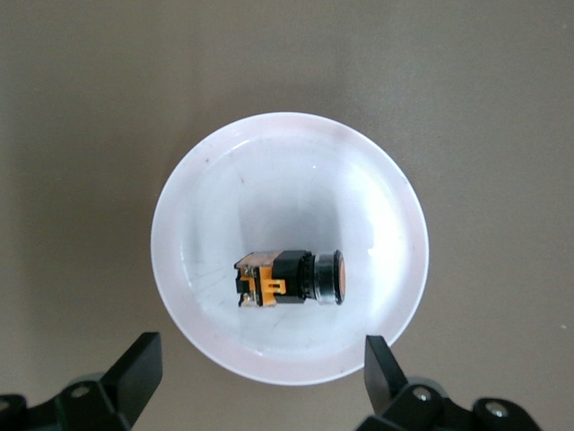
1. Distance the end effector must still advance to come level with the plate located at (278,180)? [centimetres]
8.4 centimetres
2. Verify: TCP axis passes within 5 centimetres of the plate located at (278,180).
nope
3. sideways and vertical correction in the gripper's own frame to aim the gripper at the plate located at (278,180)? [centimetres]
0.4 centimetres right / 7.6 centimetres up
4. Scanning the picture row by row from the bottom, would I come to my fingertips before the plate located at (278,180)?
yep
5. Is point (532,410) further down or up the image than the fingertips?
down
